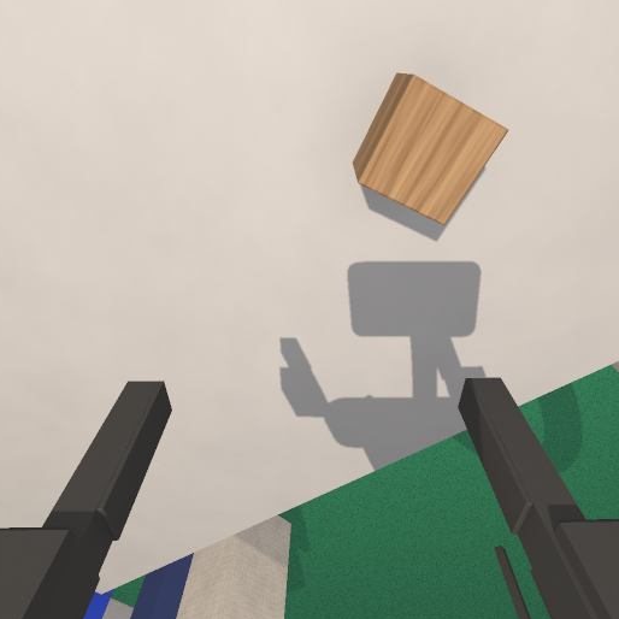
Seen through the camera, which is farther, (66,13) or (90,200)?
(90,200)

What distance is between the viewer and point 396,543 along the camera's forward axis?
76.16 inches

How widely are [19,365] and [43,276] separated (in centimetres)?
7.8

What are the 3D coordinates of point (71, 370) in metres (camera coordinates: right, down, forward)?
(-0.157, 0.040, 0.260)

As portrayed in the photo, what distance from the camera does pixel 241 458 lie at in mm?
304

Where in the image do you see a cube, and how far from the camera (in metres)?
[425, 148], 0.140 metres

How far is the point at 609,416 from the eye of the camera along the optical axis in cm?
140.7

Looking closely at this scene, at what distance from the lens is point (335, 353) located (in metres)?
0.244

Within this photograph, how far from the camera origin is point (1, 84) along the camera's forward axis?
0.171m

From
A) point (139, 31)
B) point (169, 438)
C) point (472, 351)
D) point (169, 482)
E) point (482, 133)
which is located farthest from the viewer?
point (169, 482)

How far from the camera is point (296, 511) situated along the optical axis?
5.921 feet

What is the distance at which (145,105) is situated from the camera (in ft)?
0.566

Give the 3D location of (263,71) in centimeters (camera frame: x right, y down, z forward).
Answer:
(-2.0, -10.1, 16.4)

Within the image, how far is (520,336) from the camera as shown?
232 millimetres

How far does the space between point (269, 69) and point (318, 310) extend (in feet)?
0.404

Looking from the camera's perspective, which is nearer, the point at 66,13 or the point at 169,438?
the point at 66,13

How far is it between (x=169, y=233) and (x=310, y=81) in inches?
4.03

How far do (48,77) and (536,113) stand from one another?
21.4 centimetres
